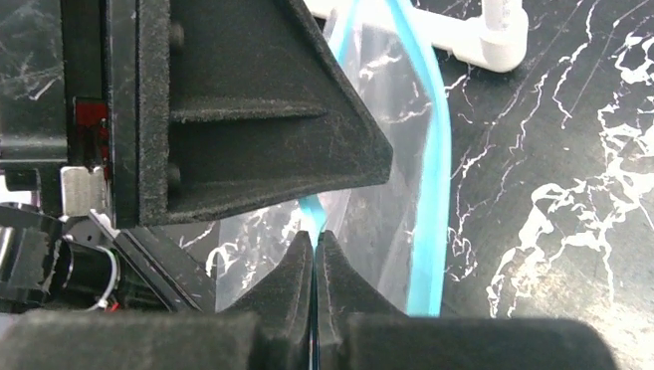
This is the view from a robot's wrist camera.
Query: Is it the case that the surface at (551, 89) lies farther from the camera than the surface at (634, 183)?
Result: Yes.
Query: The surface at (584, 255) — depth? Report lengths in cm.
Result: 28.0cm.
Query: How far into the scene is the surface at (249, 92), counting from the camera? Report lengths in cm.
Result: 10.6cm.
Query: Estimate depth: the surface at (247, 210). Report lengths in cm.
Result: 10.8cm.
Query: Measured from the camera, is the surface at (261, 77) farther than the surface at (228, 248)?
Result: No.
